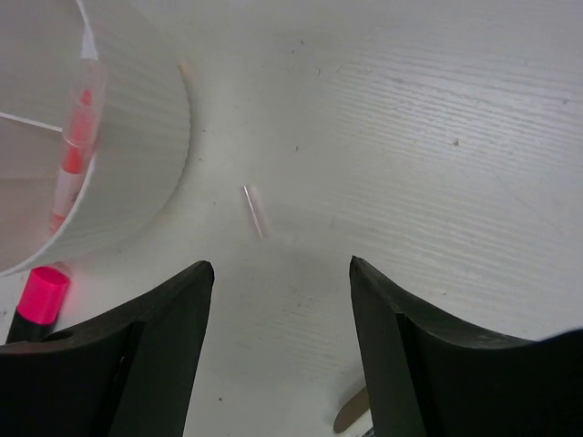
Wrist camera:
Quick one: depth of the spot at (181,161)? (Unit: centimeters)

About 20.5 centimeters from the camera.

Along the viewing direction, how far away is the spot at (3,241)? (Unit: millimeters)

163 millimeters or so.

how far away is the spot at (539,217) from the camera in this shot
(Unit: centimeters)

It's about 18.8 centimeters away.

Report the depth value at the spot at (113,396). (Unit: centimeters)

Roughly 6.8 centimeters from the viewpoint.

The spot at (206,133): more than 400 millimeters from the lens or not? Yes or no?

no

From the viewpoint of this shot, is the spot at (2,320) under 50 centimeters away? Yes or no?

yes

